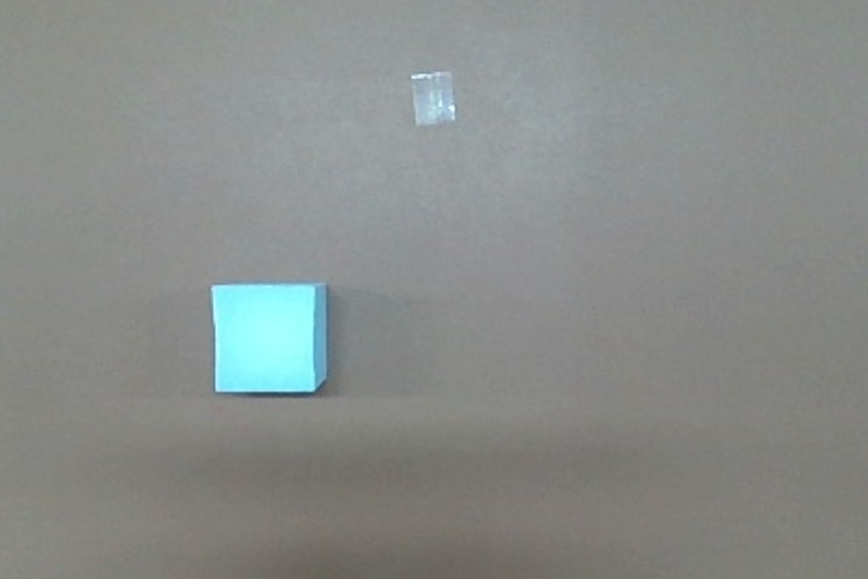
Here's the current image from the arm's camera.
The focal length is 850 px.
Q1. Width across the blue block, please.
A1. 6.3cm

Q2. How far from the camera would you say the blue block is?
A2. 49.0cm

